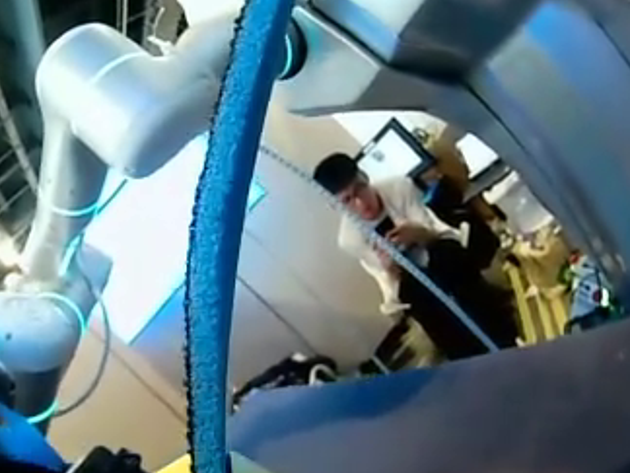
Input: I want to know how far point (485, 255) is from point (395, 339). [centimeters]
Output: 74.6
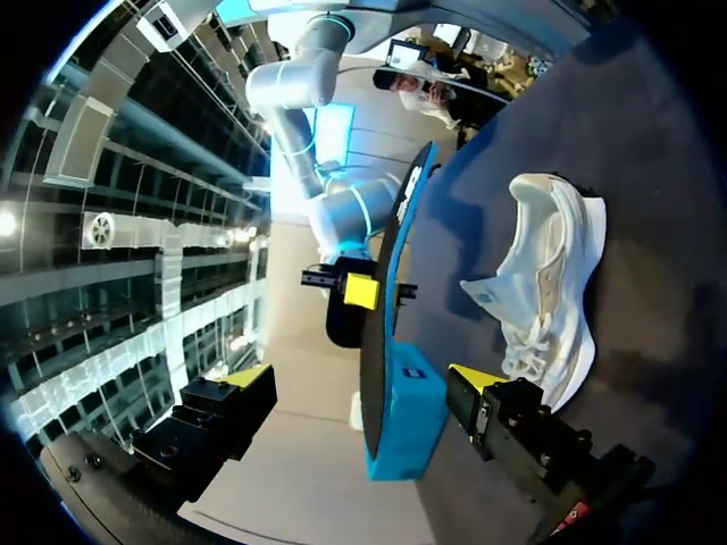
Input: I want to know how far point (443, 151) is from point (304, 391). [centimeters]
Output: 298.7
